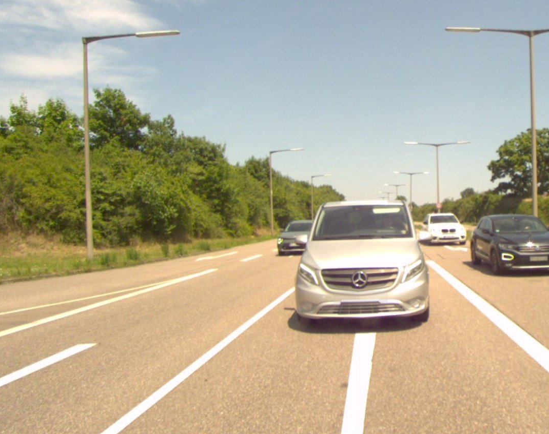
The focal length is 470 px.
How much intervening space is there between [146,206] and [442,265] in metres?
18.8

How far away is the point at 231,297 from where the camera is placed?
35.8ft

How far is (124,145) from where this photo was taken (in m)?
34.7

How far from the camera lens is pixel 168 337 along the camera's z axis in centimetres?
747

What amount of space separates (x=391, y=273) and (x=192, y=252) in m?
20.8

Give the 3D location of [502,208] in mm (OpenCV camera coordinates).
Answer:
(35019, -1335, 65260)

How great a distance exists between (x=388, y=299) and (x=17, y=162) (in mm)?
26615

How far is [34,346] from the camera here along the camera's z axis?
7.71 m

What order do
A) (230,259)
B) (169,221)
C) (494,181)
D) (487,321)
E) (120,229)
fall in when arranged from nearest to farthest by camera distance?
(487,321), (230,259), (120,229), (169,221), (494,181)

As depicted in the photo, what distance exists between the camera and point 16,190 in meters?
25.5

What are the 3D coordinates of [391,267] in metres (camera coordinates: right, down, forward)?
(1.60, 0.67, 6.03)

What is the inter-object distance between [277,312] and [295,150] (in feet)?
131

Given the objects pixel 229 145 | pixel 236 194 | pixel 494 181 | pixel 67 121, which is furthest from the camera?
pixel 494 181

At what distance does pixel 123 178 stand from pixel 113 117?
6.52 m

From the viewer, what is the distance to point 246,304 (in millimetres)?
9819

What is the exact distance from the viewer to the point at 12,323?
9762 millimetres

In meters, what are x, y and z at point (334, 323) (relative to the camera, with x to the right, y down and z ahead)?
(0.84, 1.38, 5.99)

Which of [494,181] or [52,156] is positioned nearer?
[52,156]

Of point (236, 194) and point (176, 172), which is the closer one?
point (176, 172)

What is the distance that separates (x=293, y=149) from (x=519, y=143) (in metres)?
32.0

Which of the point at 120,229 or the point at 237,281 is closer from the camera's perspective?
the point at 237,281

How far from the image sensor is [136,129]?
35.5 meters

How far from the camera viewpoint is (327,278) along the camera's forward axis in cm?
610
